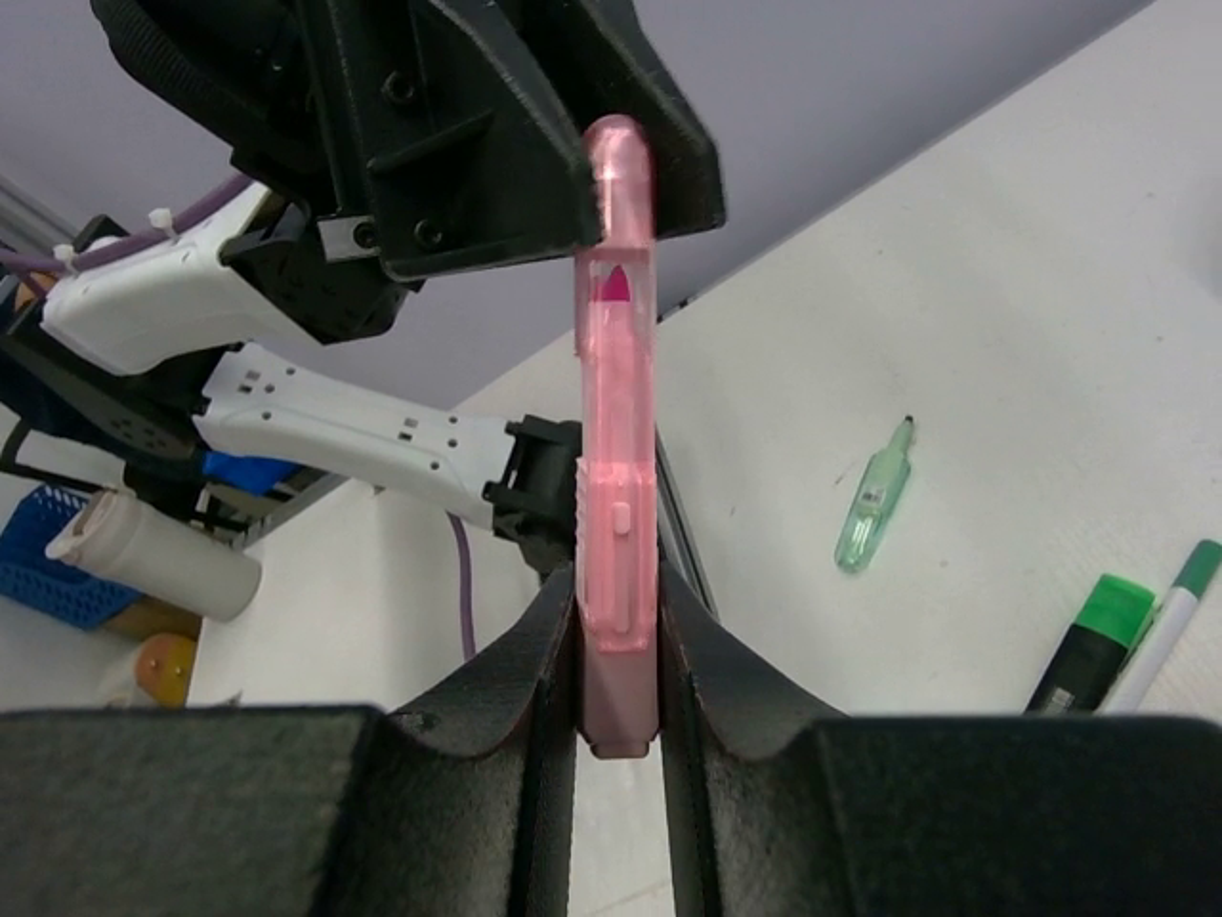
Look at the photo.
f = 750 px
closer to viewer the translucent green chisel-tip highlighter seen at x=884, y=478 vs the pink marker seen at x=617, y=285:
The pink marker.
